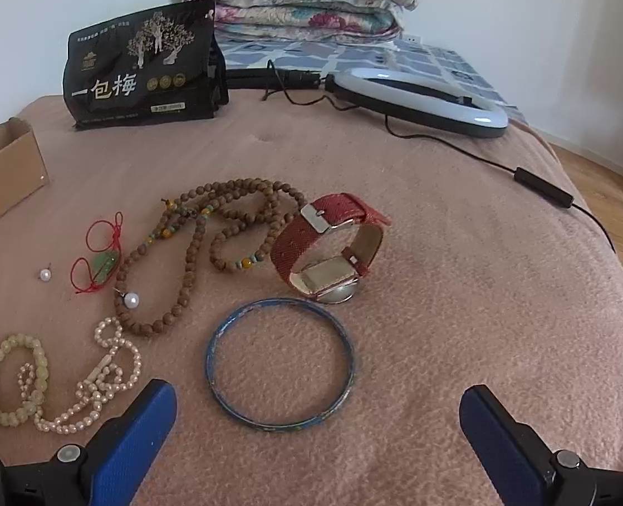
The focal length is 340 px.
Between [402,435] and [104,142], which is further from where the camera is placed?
[104,142]

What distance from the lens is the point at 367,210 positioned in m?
0.160

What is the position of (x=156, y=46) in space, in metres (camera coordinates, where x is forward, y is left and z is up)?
(0.336, 0.190, 0.260)

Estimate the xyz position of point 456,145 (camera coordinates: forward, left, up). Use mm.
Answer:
(355, -165, 126)

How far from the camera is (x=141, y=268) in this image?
7.65 inches

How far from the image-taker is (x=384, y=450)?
12.4 cm

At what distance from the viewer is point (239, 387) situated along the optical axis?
0.144 metres

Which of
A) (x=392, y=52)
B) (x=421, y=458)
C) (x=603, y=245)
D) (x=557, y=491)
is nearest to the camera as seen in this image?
(x=557, y=491)

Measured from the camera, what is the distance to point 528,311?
18.0 cm

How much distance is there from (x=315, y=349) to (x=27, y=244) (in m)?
0.247

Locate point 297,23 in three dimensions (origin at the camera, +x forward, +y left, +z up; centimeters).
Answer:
(91.8, 4.6, 74.0)

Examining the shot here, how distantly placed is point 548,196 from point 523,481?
317 mm

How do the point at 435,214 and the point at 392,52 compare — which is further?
the point at 392,52

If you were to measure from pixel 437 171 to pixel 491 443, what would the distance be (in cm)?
26.5

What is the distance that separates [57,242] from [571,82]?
1.904m

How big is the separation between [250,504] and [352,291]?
121mm

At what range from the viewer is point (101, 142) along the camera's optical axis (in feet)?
1.142

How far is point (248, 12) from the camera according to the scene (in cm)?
89.9

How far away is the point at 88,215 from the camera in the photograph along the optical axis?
9.27 inches

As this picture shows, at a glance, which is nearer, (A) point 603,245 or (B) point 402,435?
(B) point 402,435

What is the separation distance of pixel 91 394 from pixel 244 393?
0.079m

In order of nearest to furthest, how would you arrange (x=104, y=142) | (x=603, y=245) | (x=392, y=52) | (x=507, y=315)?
(x=507, y=315)
(x=603, y=245)
(x=104, y=142)
(x=392, y=52)

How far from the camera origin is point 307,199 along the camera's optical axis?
9.84 inches
